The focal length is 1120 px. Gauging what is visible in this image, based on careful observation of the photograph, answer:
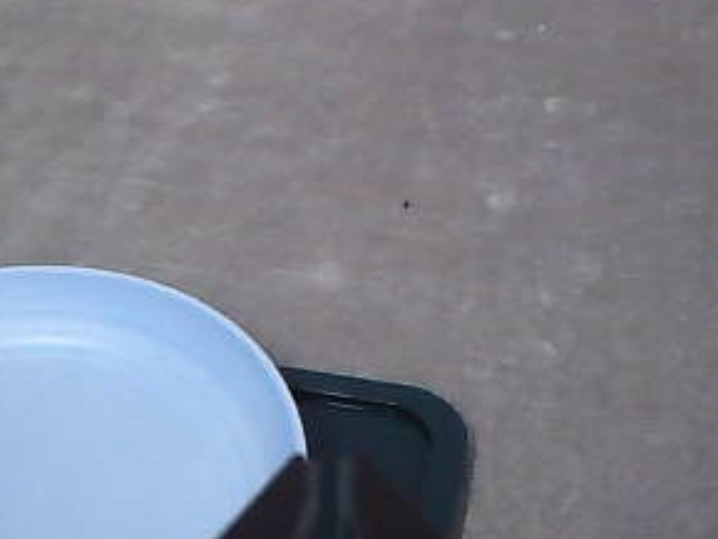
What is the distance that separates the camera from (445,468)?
0.36 metres

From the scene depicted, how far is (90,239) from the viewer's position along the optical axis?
467mm

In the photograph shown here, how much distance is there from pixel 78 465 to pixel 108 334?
5.3 centimetres

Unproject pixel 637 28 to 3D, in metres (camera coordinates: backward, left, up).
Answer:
(-0.612, -0.151, 0.131)

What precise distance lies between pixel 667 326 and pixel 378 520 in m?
0.34

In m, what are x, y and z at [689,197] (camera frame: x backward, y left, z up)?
(-0.493, -0.144, 0.032)

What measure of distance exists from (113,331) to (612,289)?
19.3cm

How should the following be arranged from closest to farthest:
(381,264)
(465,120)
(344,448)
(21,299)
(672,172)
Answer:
(344,448) → (21,299) → (381,264) → (672,172) → (465,120)

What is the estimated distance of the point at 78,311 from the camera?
1.313 feet

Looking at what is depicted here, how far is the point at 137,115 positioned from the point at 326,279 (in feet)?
0.51

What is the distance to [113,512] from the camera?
0.35 meters

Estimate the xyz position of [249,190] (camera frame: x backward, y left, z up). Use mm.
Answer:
(-494, 48, 35)

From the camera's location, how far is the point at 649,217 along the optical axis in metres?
0.48

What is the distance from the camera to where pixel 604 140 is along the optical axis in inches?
20.71

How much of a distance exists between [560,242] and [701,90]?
0.488 feet

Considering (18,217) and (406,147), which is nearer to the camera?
(18,217)

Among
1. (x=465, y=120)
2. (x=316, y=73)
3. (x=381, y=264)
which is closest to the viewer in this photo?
(x=381, y=264)

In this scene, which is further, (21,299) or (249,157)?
(249,157)

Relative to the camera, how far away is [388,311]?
0.43m

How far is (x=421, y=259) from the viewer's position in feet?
1.50

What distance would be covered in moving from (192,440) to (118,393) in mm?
35

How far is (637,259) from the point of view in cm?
45.9

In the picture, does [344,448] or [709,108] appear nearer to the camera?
[344,448]
